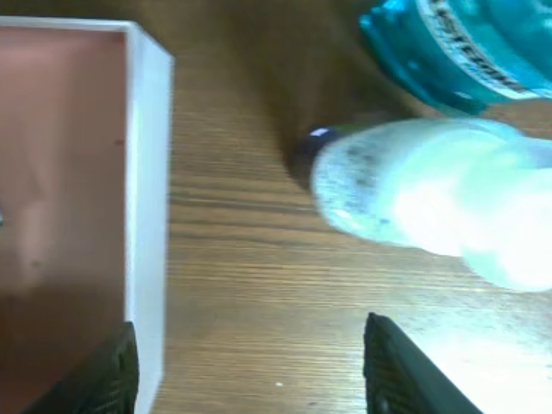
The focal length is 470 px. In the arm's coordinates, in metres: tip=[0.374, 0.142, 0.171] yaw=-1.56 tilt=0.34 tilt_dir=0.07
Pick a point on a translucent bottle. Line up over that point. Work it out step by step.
Translucent bottle: at (551, 3)
Where the gripper would land: (240, 208)
Error right in the picture ≈ 0.085 m
Error up in the picture ≈ 0.078 m
Picture right, in the arm's axes = (cos(yaw), sin(yaw)) = (cos(-1.56), sin(-1.56)) = (0.011, -1.000)
Picture up, in the arm's axes = (-sin(yaw), cos(yaw)) = (1.000, 0.011)
Move = error right * picture right + error up * picture up = 0.085 * (0.011, -1.000) + 0.078 * (1.000, 0.011) = (0.079, -0.084) m
Target = tip + move = (0.374, 0.142) + (0.079, -0.084) = (0.453, 0.058) m
Length of the move = sqrt(0.079^2 + (-0.084)^2) = 0.115 m
Lined up before moving (within 0.02 m)? 0.115 >= 0.02, so no
